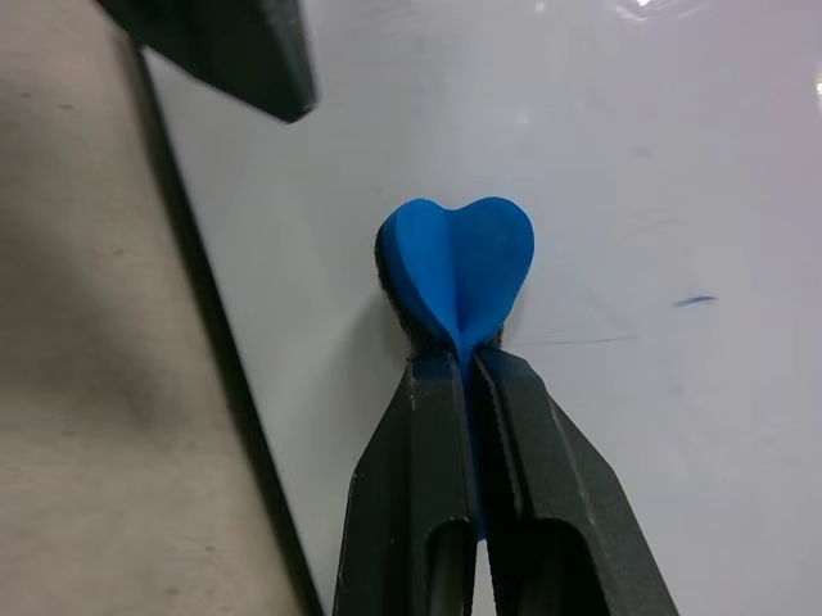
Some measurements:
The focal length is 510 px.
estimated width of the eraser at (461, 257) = 1.3 inches
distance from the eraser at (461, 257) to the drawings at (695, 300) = 2.1 inches
